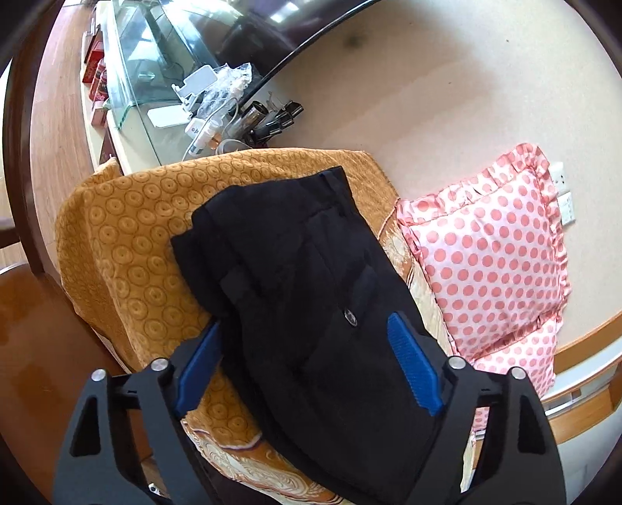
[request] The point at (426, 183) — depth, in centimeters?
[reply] 53.4 cm
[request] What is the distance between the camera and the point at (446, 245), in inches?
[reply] 17.6 in
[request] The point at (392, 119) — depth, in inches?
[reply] 20.1 in
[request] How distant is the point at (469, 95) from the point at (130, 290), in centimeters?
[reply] 69.0 cm
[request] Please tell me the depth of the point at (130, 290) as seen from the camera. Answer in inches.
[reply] 3.4 in
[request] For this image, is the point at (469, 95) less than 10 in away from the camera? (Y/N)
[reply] N
